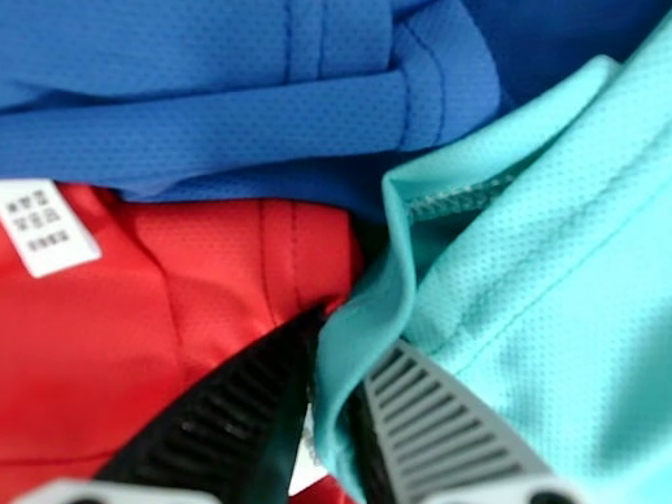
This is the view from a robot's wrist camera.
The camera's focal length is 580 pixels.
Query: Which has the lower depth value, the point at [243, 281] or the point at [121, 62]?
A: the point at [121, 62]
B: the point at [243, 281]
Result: A
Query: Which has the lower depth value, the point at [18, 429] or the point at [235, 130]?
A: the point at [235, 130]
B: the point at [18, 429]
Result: A
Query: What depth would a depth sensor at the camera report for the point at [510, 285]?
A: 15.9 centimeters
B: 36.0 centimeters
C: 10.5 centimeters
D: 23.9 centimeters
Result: C
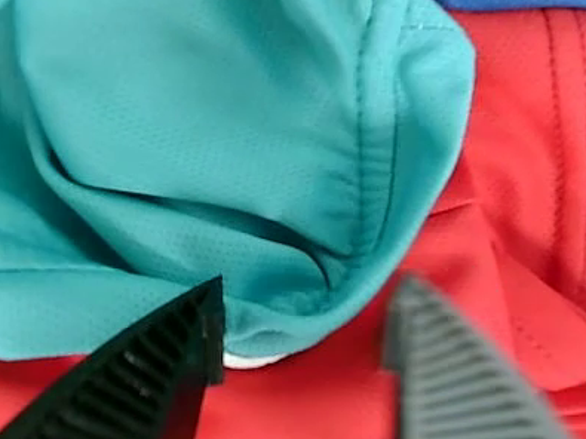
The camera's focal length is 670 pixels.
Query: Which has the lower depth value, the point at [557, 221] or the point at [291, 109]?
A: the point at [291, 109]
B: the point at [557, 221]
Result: A
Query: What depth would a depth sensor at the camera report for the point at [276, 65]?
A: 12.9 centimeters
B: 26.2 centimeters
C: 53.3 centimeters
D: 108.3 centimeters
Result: A
